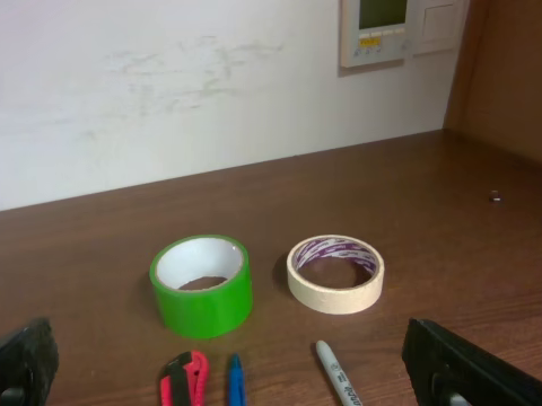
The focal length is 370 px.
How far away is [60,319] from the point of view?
13.36 inches

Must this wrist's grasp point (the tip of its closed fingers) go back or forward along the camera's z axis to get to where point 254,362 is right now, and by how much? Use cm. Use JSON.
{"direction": "forward", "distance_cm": 19.9}

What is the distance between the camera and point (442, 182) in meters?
0.549

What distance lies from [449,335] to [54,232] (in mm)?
526

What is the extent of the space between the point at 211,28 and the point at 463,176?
0.426 metres

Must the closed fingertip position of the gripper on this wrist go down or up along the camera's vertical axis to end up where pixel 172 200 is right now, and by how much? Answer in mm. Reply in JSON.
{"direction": "up", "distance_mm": 39}

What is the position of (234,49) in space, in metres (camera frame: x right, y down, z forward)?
(-0.057, -0.235, 0.554)

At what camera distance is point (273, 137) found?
643 millimetres

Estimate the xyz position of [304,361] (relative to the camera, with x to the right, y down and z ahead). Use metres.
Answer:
(0.025, 0.125, 0.293)

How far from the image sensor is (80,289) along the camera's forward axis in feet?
1.241

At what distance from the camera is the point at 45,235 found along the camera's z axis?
479 mm

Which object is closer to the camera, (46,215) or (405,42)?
(46,215)

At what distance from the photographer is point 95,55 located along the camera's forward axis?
497mm

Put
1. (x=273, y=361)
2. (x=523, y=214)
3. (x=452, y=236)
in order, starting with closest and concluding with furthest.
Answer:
(x=273, y=361), (x=452, y=236), (x=523, y=214)

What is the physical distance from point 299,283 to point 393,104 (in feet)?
1.549

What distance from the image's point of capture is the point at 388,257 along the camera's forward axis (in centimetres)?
40.3

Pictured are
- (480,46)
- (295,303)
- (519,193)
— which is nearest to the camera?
(295,303)

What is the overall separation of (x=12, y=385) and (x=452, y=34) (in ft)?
2.499

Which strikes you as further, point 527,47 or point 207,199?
point 527,47

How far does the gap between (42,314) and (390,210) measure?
0.420 m

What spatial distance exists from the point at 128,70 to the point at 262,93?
21.2 cm

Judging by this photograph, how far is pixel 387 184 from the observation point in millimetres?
552

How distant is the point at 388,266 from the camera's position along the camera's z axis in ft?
1.280

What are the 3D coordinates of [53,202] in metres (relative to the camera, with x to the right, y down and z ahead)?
(-0.357, -0.001, 0.566)

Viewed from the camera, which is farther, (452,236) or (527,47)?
(527,47)

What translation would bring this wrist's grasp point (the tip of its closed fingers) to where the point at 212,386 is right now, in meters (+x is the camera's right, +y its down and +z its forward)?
(-0.034, 0.105, 0.181)

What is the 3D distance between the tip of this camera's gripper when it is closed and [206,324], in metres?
0.229
